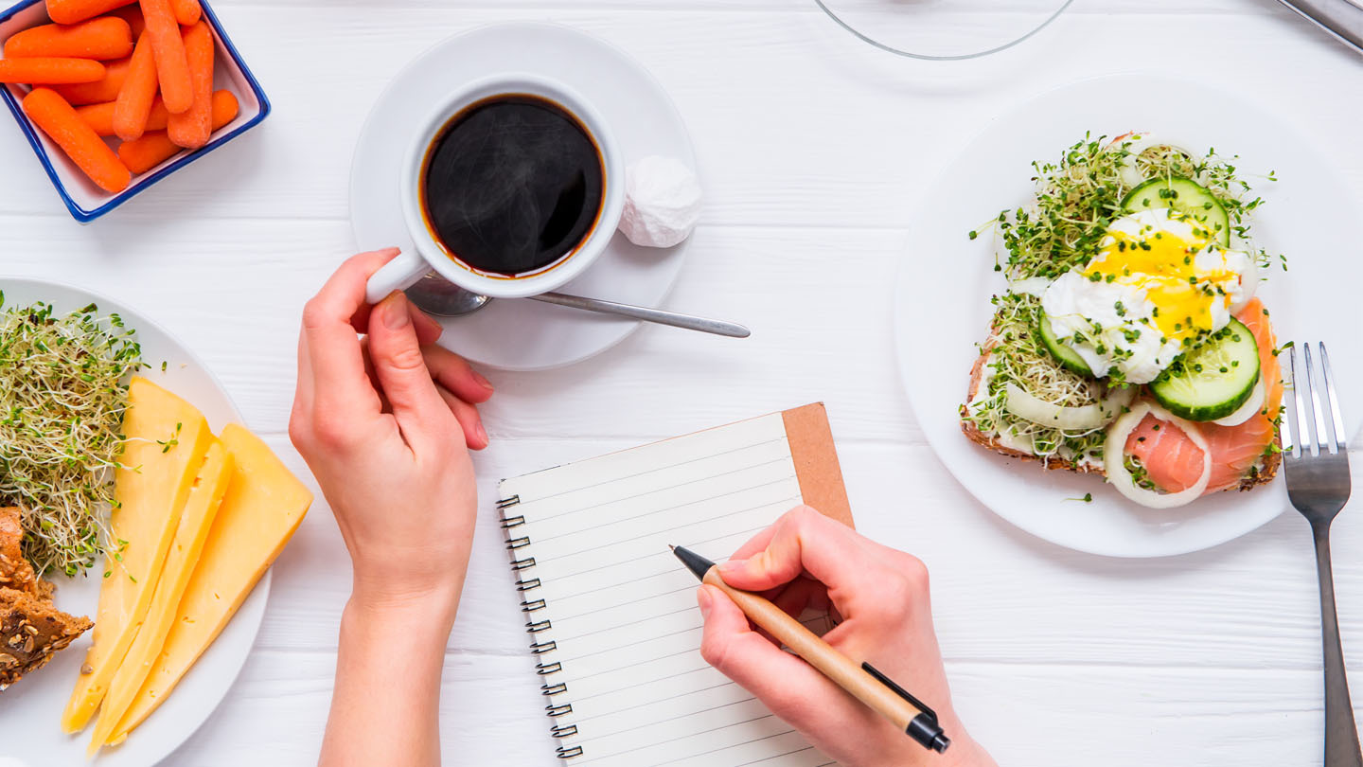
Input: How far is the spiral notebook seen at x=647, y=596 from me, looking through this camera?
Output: Around 51.2 cm
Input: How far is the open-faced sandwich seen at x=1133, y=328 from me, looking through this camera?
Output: Around 45.8 cm
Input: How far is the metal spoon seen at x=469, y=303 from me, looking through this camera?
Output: Around 48.2 cm
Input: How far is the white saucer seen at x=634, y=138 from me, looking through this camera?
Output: Around 48.7 cm
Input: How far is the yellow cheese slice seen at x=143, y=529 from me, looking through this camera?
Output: Around 48.6 cm
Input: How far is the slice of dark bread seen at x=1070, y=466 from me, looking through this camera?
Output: Around 48.9 cm
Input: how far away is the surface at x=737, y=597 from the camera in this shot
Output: Around 45.5 cm
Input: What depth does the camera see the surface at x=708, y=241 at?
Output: Around 51.8 cm
